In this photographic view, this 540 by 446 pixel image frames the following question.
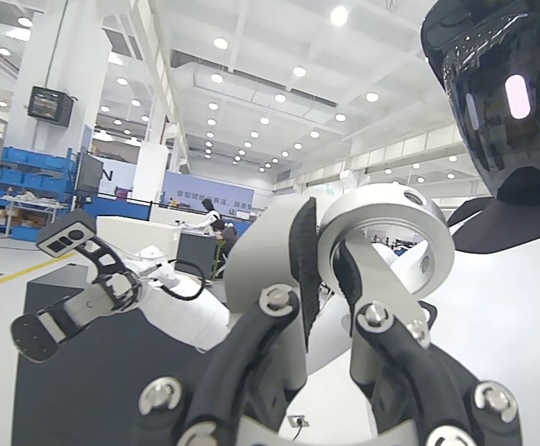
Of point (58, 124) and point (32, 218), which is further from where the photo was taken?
point (32, 218)

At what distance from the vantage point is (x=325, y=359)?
55.9 cm

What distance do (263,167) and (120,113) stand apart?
10.757 feet

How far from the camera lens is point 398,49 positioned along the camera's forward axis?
523.9 cm

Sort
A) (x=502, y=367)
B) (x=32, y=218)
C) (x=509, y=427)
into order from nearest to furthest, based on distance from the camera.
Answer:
(x=509, y=427) → (x=502, y=367) → (x=32, y=218)

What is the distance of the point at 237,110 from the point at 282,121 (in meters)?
1.10

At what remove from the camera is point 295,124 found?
8.26 meters

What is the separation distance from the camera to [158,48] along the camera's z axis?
22.426 feet

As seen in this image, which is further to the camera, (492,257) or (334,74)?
(334,74)

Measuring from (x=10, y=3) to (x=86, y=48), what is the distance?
5.878ft

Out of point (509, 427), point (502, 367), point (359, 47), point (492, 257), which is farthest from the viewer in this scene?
point (359, 47)

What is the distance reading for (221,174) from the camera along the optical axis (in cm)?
816.3

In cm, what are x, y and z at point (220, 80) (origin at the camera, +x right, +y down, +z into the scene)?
(-110.4, -320.6, 775.0)

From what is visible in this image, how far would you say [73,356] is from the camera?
1180mm

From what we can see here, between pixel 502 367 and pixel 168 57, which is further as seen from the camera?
pixel 168 57

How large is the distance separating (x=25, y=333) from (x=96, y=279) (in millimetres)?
93

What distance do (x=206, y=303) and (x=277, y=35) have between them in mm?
6321

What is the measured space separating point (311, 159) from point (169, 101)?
137.99 inches

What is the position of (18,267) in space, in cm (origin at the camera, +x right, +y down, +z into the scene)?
(-326.4, 57.6, 472.9)

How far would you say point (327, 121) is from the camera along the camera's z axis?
781.5 cm

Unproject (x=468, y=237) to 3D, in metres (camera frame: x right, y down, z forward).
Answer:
(0.204, 0.014, 0.314)

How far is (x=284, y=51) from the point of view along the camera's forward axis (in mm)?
6222

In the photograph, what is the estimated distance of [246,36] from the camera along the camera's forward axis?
6126mm
